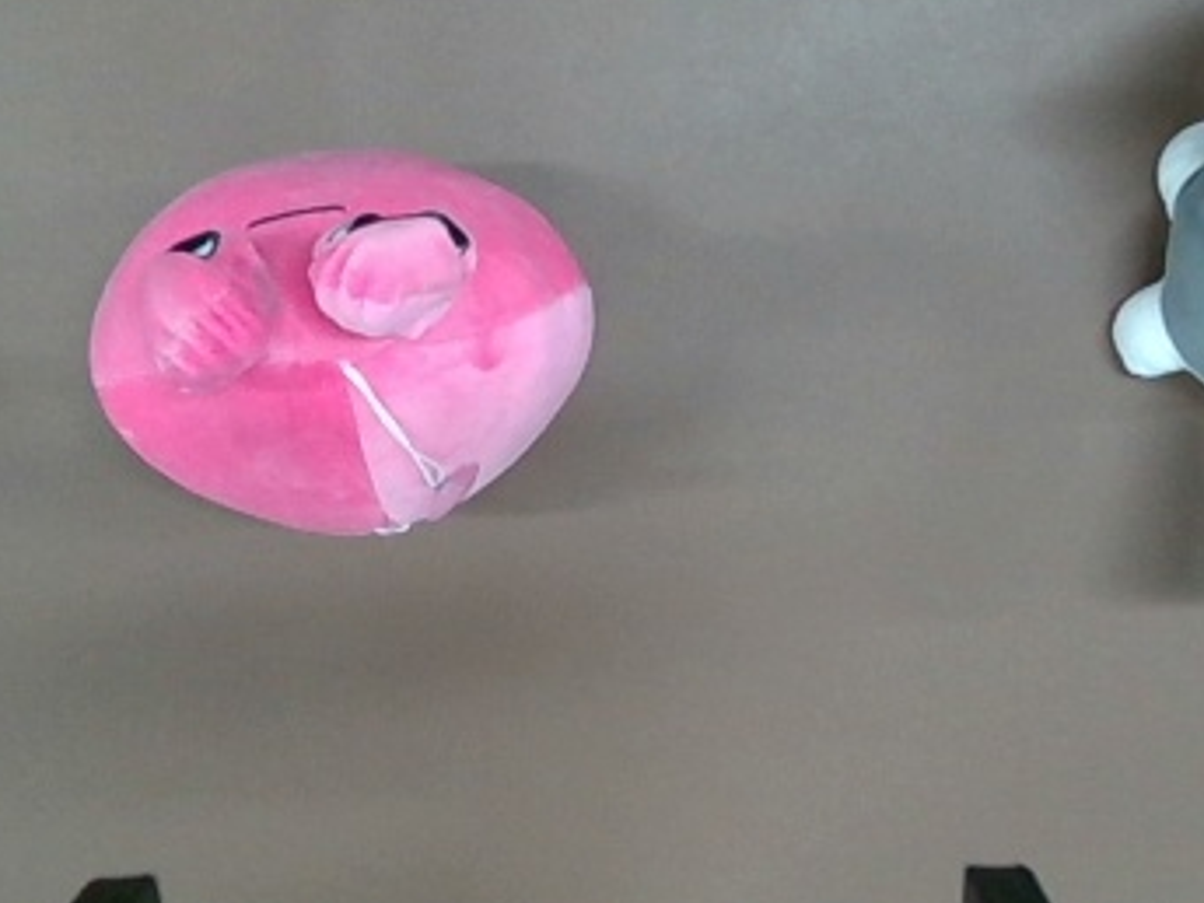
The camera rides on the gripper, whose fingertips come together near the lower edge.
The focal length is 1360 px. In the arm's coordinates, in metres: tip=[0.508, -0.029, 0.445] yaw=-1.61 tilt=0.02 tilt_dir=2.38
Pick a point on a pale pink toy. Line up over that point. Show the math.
Pale pink toy: pixel (341, 334)
Where the gripper would land: (638, 399)
Gap right in the picture ≈ -0.093 m
Gap up in the picture ≈ 0.045 m
Picture right, in the arm's axes = (cos(yaw), sin(yaw)) = (cos(-1.61), sin(-1.61)) = (-0.039, -0.999)
Picture up, in the arm's axes = (-sin(yaw), cos(yaw)) = (0.999, -0.039)
Move = gap right * picture right + gap up * picture up = -0.093 * (-0.039, -0.999) + 0.045 * (0.999, -0.039) = (0.049, 0.091) m
Goal = tip + move = (0.508, -0.029) + (0.049, 0.091) = (0.557, 0.062) m
Length of the move = sqrt(0.049^2 + 0.091^2) = 0.103 m
Lined up already (within 0.02 m)? 0.103 >= 0.02, so no
